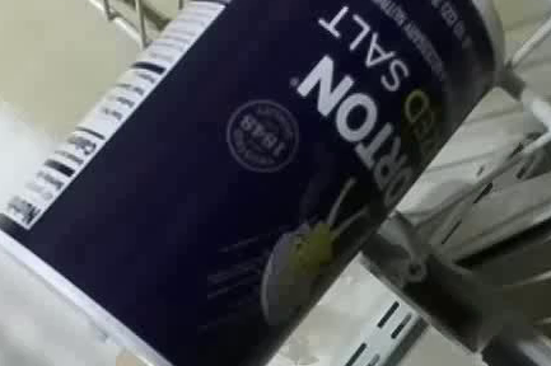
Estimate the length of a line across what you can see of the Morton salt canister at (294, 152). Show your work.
Actual size ~ 7.8 cm
Edge pixels: (159, 37), (378, 223)
Size in the image = sqrt((378 - 159)**2 + (223 - 37)**2) = 287 px
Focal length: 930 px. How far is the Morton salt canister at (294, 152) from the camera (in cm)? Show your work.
Distance from the camera = focal length * actual size / size in the image = 930 * 7.8 / 287 = 25.3 cm
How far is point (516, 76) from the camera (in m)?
0.295
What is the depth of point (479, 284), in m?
0.453
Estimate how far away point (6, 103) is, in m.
0.543
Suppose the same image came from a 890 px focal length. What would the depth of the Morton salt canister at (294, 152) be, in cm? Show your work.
Distance from the camera = focal length * actual size / size in the image = 890 * 7.8 / 287 = 24.2 cm
